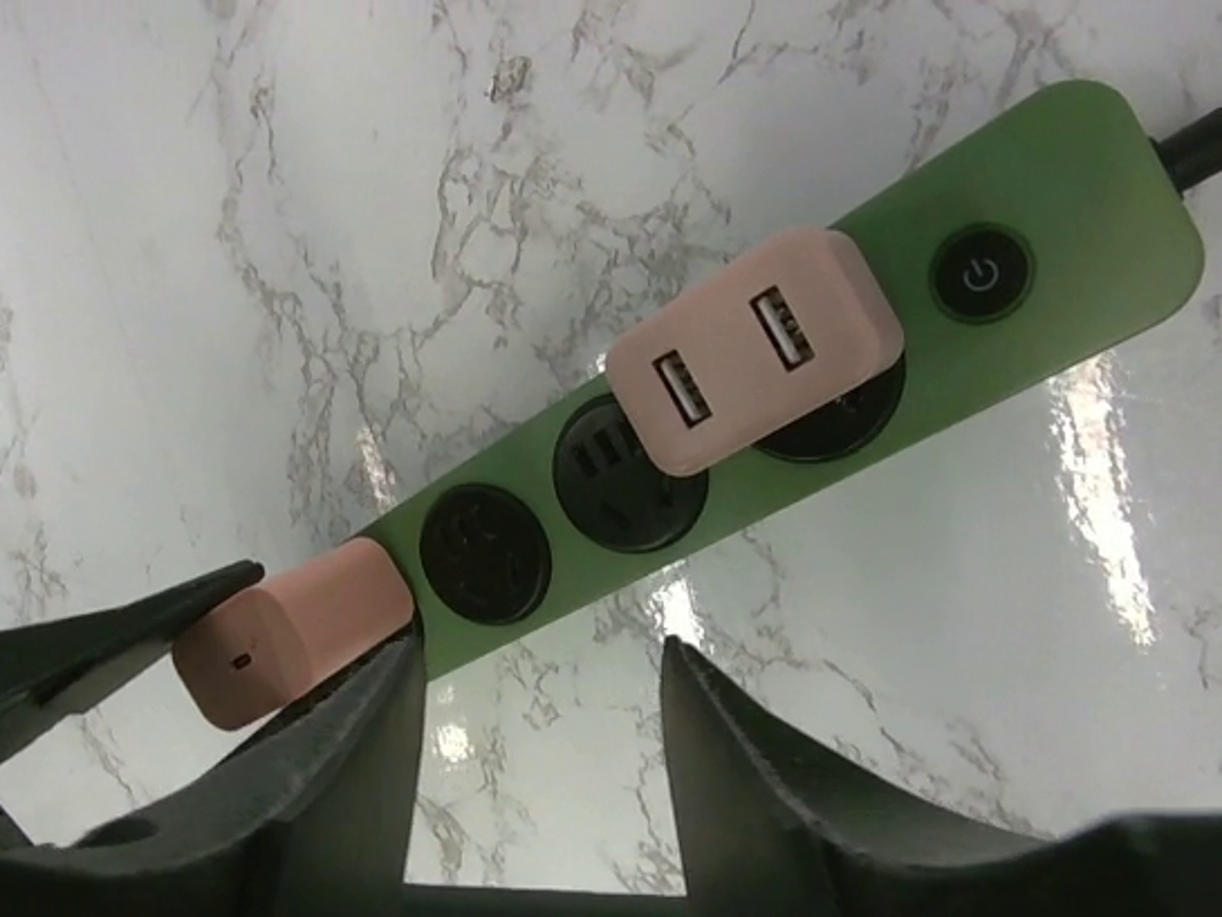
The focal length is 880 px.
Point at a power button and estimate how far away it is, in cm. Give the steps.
Pixel: (983, 270)
Edge pixels: (967, 229), (996, 316)
Span in the image = √((996 - 967)² + (316 - 229)²) = 92 px
Physical span ≈ 1.7 cm
Depth = focal length × physical span / span in the image = 880 × 1.7 / 92 = 16.3 cm
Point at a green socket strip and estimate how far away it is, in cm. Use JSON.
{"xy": [1066, 178], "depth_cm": 15.0}
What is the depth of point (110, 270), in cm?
28.9
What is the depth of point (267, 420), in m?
0.277
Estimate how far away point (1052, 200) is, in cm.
15.1
